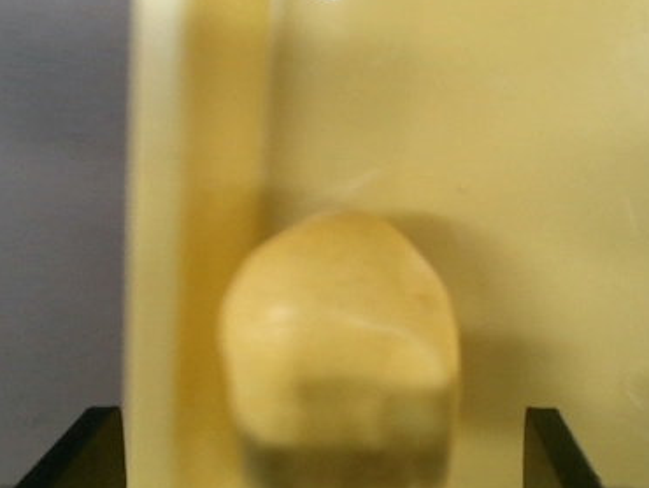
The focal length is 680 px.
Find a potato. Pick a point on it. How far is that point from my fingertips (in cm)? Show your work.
Where the fingertips would meet: pixel (325, 452), depth ≈ 16.4 cm
Potato: pixel (342, 371), depth ≈ 16.6 cm
Ahead = object depth - fingertip depth = 16.6 - 16.4 = 0.2 cm
Right of the fingertips ≈ 0.4 cm
Down from the fingertips ≈ -1.9 cm
Total distance = √(ahead² + right² + down²) = √(0.2² + 0.4² + (-1.9)²) = 2.0 cm
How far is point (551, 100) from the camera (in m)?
0.179
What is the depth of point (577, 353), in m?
0.191
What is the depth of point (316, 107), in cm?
19.5
